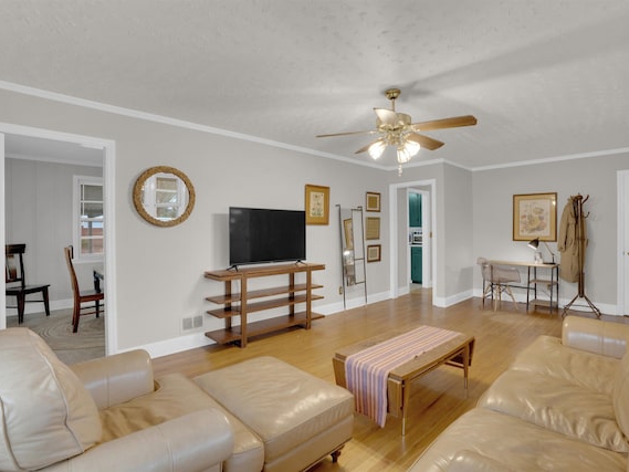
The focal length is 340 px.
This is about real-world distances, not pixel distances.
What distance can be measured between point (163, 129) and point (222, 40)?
1.67 meters

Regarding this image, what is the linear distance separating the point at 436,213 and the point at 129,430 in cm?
513

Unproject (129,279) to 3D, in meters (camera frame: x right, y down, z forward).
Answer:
(-1.76, 0.41, 3.22)

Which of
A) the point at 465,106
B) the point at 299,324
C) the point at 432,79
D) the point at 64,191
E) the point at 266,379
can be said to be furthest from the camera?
the point at 64,191

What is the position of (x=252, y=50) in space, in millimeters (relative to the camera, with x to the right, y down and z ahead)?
(-400, -1202, 2183)

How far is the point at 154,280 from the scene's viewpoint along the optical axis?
3.38 m

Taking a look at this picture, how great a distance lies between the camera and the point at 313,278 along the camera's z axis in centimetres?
488

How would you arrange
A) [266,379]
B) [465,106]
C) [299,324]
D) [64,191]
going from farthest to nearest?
[64,191], [299,324], [465,106], [266,379]

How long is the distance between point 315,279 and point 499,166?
3803mm

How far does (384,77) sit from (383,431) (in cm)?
247

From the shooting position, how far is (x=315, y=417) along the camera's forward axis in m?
1.60

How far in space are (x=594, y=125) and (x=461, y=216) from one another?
2453mm

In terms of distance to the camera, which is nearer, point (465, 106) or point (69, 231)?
point (465, 106)

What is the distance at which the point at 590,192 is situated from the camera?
5.06 metres

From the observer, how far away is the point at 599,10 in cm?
178

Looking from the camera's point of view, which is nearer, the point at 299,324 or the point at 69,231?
the point at 299,324

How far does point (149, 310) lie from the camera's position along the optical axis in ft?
11.0

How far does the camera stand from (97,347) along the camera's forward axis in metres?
3.64

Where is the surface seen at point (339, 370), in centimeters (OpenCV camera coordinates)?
(17, 91, 227)

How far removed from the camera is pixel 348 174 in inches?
210

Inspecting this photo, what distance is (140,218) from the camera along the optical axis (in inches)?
130

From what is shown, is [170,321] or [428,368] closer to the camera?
[428,368]

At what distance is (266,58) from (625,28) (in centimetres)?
212
